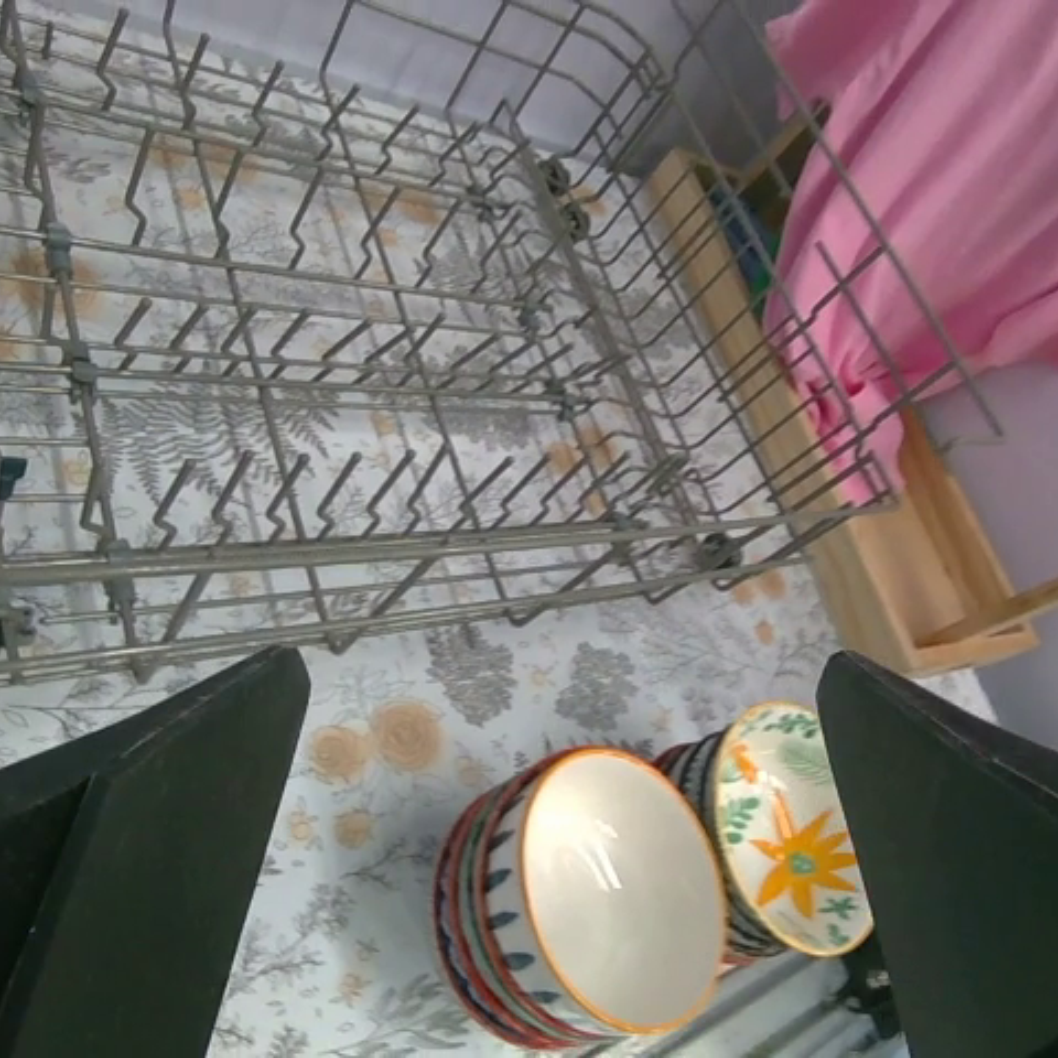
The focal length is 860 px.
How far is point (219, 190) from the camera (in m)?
0.569
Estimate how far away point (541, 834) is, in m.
0.347
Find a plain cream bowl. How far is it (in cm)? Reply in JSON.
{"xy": [607, 884], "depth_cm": 36.8}
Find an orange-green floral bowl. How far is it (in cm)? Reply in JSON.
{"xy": [805, 849], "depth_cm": 47.0}
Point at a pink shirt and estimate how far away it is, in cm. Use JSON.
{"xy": [1037, 177], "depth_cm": 72.5}
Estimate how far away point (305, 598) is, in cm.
46.5
